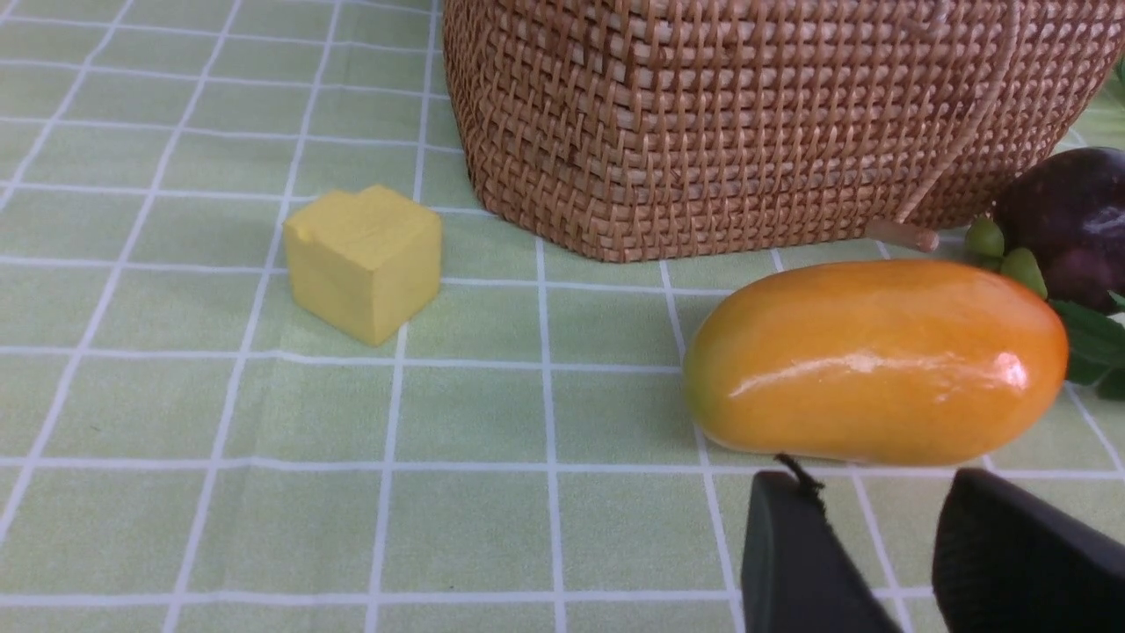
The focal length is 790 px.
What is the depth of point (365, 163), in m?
0.323
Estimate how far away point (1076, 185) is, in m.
0.289
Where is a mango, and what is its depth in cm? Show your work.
Position in the image: (878, 360)
Endpoints: (685, 362), (1067, 362)
Apparent size = 1067 - 685 = 382 px
Physical size ≈ 10.7 cm
Distance from the camera = focal length · physical size / apparent size = 790 · 10.7 / 382 = 22.1 cm
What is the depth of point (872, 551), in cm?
22.8
